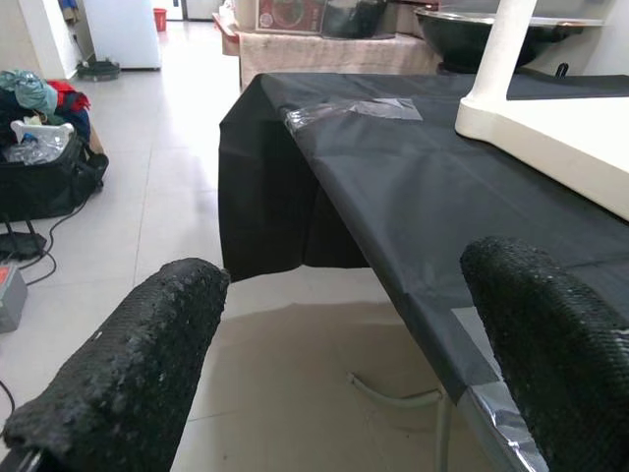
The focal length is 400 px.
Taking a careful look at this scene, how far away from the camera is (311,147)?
420 millimetres

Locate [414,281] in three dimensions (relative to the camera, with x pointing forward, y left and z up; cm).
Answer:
(24.6, -5.5, -2.7)

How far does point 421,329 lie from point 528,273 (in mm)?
145

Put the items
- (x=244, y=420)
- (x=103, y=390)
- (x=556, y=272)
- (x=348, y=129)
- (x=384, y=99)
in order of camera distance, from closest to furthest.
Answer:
(x=103, y=390) < (x=556, y=272) < (x=348, y=129) < (x=384, y=99) < (x=244, y=420)

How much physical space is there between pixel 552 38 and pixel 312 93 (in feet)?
2.190

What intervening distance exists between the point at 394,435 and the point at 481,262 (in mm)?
933

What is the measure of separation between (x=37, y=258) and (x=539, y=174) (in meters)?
1.545

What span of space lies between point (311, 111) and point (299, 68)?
74.6 centimetres

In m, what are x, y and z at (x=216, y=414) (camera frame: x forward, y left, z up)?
(0.927, 0.243, -0.404)

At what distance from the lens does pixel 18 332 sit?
1112mm

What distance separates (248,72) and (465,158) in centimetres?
90.1

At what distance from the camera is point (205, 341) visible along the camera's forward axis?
93 mm

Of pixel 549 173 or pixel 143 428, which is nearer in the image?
pixel 143 428

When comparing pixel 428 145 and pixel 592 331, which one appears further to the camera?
pixel 428 145

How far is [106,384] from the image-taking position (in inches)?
2.32

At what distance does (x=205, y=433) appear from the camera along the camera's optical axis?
89.1 cm

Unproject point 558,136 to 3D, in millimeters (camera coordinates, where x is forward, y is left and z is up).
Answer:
(373, -216, 93)

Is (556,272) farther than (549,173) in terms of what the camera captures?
No

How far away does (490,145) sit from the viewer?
448 mm

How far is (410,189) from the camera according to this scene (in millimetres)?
345

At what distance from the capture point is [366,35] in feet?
3.931

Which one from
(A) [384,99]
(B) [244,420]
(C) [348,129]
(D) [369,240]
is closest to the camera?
(D) [369,240]

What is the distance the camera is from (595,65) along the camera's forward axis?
980 mm
